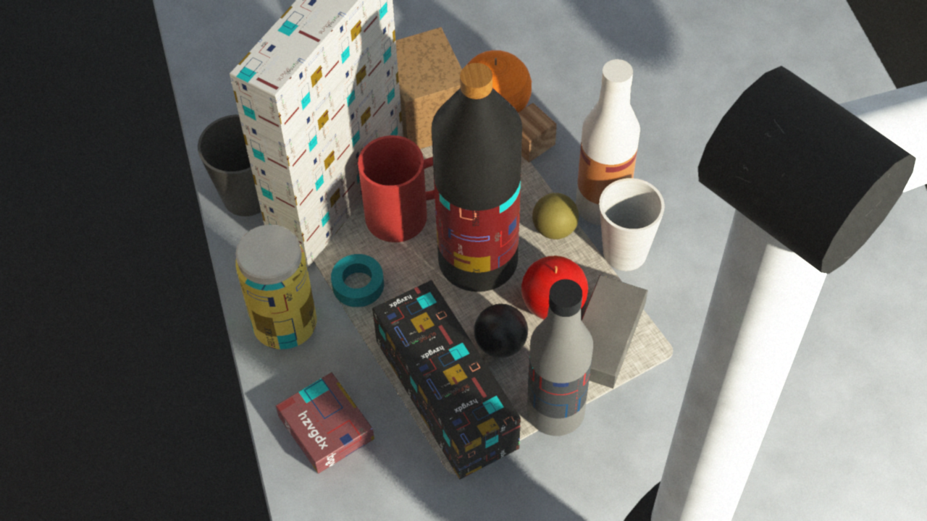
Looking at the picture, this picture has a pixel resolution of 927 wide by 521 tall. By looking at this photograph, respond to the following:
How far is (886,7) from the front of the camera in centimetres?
261.3

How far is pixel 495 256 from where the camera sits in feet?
5.024

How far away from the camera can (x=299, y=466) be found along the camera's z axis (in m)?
1.479

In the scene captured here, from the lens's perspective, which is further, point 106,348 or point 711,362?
point 106,348

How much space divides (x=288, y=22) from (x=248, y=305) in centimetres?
29.6

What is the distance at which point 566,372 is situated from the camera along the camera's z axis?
137.5 cm

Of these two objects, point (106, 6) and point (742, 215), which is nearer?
point (742, 215)

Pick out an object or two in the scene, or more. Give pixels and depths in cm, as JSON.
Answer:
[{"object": "bottle", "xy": [607, 140], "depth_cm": 150.8}]

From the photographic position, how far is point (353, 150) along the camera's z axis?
1564mm

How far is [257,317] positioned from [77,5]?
4.420 feet

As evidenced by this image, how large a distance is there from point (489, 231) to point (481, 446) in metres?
0.220

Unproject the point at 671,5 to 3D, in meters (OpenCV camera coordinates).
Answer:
(0.257, -0.315, 1.806)

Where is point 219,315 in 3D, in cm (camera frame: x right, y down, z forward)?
(-38.1, 8.6, 228.8)

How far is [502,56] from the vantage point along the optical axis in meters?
1.664

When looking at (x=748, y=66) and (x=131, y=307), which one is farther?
(x=131, y=307)

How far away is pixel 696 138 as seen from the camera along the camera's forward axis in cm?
169.5

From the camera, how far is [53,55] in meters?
2.580

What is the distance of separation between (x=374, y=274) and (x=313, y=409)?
17.3 centimetres
